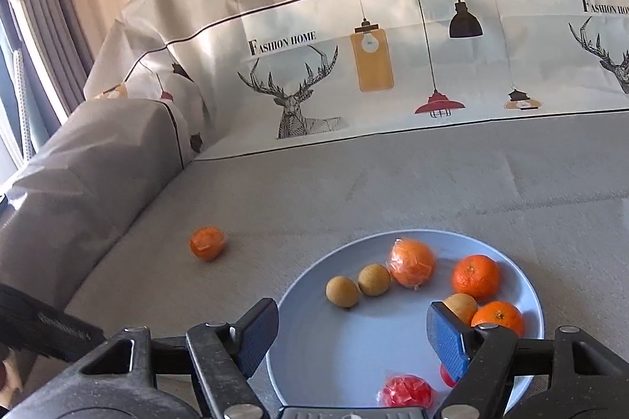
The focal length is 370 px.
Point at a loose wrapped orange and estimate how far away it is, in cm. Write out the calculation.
Position in the image: (207, 243)
Opposite edges: (194, 256), (221, 229)
Size in pixels = √((221 − 194)² + (256 − 229)²) = 38 px
True size ≈ 4.2 cm
Depth = focal length × true size ÷ size in pixels = 370 × 4.2 ÷ 38 = 40.9 cm
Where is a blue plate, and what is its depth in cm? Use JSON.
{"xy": [357, 358], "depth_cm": 25.8}
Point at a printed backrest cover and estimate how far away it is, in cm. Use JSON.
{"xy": [406, 64], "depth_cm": 57.8}
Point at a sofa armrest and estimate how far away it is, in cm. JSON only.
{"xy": [62, 196], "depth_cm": 34.2}
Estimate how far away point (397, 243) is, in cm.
29.3
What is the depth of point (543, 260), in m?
0.290
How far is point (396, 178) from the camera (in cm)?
43.8
